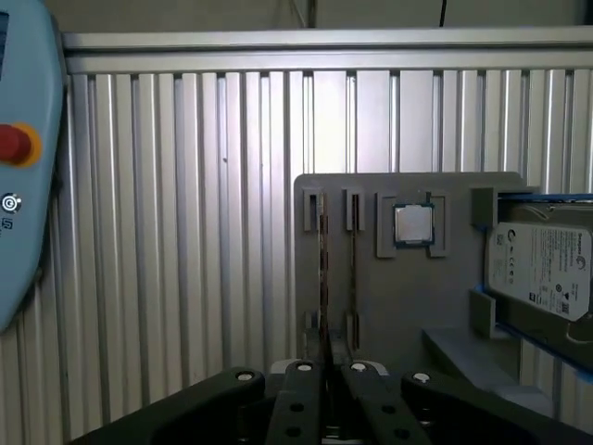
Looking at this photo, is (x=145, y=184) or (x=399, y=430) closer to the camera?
(x=399, y=430)

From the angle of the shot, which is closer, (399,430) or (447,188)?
(399,430)

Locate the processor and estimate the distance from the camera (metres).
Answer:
(411,224), 0.318 metres

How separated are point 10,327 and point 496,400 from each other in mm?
417

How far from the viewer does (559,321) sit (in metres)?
0.237

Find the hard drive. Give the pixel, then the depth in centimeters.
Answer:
[542, 269], 25.2 centimeters

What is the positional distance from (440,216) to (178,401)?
28.2cm

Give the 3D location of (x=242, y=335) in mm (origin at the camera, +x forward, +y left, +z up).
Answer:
(346, 52, -102)

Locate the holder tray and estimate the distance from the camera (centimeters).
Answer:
(408, 306), 33.5 centimeters

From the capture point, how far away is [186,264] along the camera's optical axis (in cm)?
34.3

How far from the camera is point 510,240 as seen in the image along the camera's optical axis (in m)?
0.286

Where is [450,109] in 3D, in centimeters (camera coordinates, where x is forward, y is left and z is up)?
(33.1, -14.0, 10.6)

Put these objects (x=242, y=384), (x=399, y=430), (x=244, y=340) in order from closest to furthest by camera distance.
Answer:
(x=399, y=430) → (x=242, y=384) → (x=244, y=340)

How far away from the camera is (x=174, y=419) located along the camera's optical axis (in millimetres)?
83

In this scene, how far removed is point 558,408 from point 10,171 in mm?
542

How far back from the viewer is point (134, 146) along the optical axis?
339 mm

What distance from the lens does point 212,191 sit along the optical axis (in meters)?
0.338

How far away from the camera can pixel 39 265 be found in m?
0.341

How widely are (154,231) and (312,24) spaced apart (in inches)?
9.53

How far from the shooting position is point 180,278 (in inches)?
13.54
